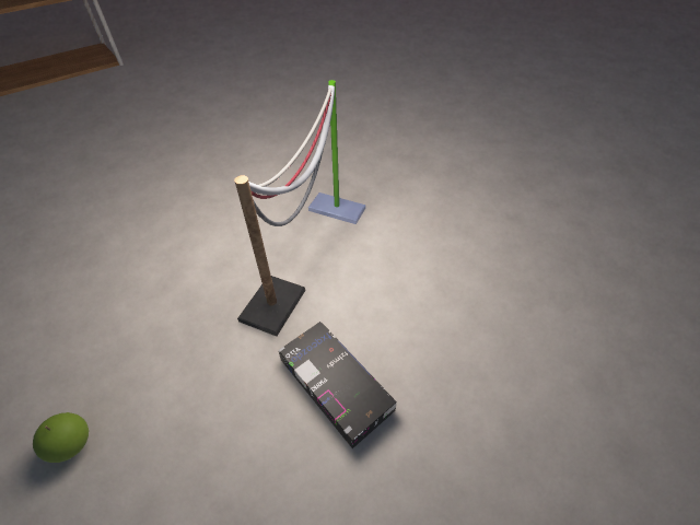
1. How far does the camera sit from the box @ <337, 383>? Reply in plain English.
The camera sees the box @ <337, 383> at a depth of 63.4 centimetres.
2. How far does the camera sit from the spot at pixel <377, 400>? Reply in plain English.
The camera sees the spot at pixel <377, 400> at a depth of 61.6 centimetres.
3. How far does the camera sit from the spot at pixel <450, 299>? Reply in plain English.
The camera sees the spot at pixel <450, 299> at a depth of 78.1 centimetres.
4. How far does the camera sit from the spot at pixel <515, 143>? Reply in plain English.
The camera sees the spot at pixel <515, 143> at a depth of 112.5 centimetres.
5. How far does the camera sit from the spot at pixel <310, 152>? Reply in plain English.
The camera sees the spot at pixel <310, 152> at a depth of 72.4 centimetres.
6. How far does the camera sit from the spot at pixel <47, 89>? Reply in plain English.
The camera sees the spot at pixel <47, 89> at a depth of 135.4 centimetres.
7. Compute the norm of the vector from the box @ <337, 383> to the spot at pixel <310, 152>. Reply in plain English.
The distance from the box @ <337, 383> to the spot at pixel <310, 152> is 39.3 centimetres.
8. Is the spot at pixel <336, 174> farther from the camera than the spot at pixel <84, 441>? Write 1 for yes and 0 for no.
1
